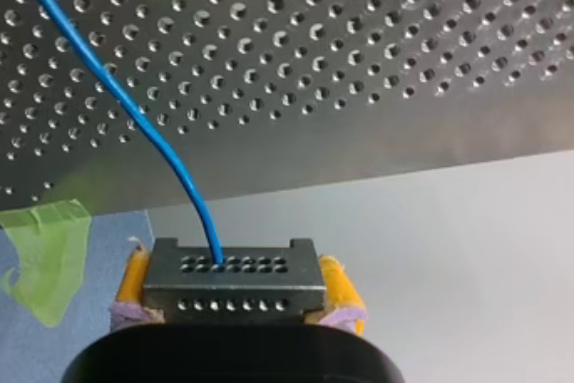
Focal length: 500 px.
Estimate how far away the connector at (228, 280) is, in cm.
11.2
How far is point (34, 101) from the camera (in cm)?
31.3
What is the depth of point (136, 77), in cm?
29.9
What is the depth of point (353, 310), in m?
0.12
